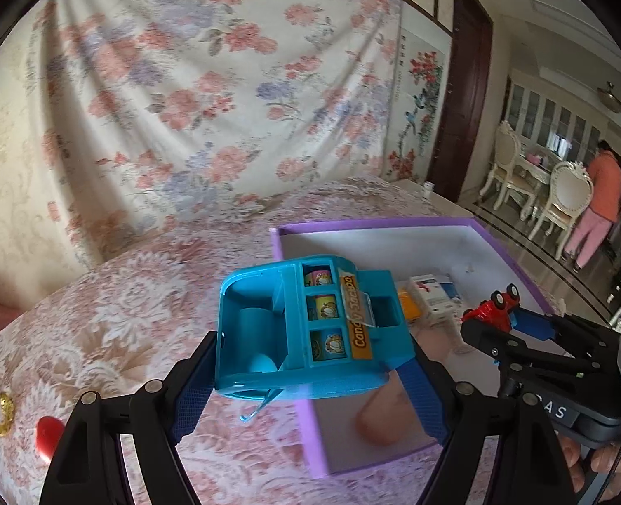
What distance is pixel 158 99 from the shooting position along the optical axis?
0.443 meters

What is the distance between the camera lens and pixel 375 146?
1.021 meters

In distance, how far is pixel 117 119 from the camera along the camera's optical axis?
0.402m

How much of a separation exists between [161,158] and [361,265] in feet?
1.804

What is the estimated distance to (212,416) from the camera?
21.3 centimetres

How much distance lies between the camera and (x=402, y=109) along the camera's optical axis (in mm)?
1071

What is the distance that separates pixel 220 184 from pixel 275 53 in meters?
0.419

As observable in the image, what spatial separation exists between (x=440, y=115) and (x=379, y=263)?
1533 millimetres

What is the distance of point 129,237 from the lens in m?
0.583

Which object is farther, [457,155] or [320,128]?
[457,155]

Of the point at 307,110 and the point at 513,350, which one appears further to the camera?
the point at 307,110

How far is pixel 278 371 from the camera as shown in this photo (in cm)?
8.2

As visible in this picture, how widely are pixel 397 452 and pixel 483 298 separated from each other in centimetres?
25.3

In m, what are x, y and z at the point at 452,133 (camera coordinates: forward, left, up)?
(1.763, -1.205, 1.035)

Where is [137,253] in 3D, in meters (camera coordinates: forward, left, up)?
(0.408, 0.333, 0.003)

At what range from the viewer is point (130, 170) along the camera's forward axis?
493 mm

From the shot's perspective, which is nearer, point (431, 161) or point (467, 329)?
point (467, 329)
